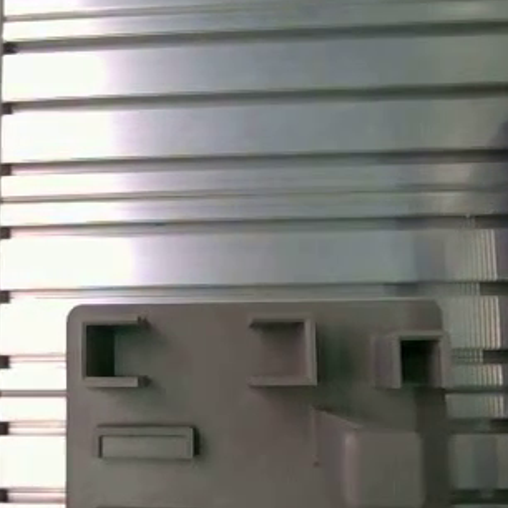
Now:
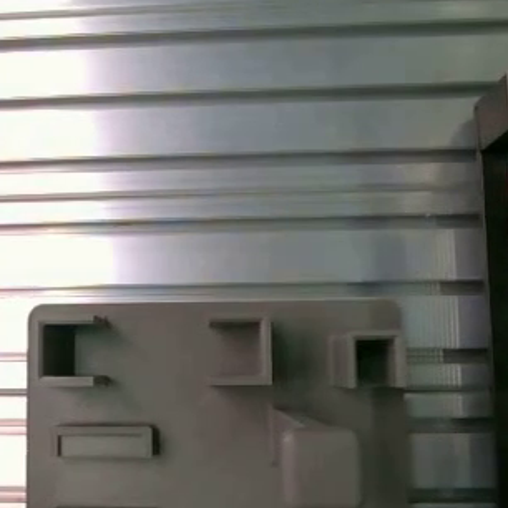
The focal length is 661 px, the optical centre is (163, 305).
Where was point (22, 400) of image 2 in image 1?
[61, 401]
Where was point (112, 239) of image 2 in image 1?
[149, 240]
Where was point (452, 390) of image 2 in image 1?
[493, 391]
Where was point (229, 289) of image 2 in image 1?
[268, 290]
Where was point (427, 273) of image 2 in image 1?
[466, 273]
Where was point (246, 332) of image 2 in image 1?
[288, 333]
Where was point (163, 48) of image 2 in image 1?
[200, 49]
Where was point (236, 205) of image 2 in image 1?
[275, 205]
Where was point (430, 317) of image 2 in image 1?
[471, 318]
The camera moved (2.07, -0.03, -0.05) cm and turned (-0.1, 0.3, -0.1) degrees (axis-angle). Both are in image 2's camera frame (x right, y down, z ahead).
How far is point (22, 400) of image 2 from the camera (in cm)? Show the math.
Same point in image 1: (61, 401)
Lens distortion: small
With the camera's turn undone = (61, 401) rotated by (0.1, -0.3, 0.1) degrees = (57, 400)
Disparity in x = 57 - 22 = 35 px
Pixels from centre = 57 - 163 = -106 px
Depth = (focal length * move right - pixels from centre * move ahead) / disparity = (661 * 2.07 - (-106) * (-0.05)) / 35 = (1368.27 - 5.3) / 35 = 1362.97 / 35 = 38.9 cm
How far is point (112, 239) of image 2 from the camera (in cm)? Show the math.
Same point in image 1: (149, 240)
Lens distortion: small
With the camera's turn undone = (149, 240) rotated by (0.1, -0.3, 0.1) degrees = (146, 239)
Disparity in x = 146 - 112 = 34 px
Pixels from centre = 146 - 163 = -17 px
Depth = (focal length * move right - pixels from centre * move ahead) / disparity = (661 * 2.07 - (-17) * (-0.05)) / 34 = (1368.27 - 0.85) / 34 = 1367.42 / 34 = 40.2 cm
